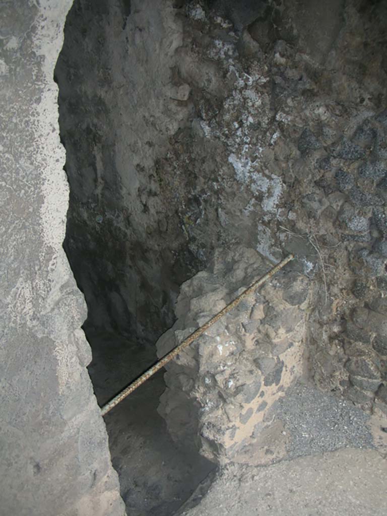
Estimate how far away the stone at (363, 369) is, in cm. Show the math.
Opposite edges: (345, 366), (380, 372)
True size ≈ 13.4 cm
Apparent size = √((380 − 345)² + (372 − 366)²) = 36 px
Focal length ≈ 520 px
Depth = focal length × true size ÷ apparent size = 520 × 13.4 ÷ 36 = 193.6 cm
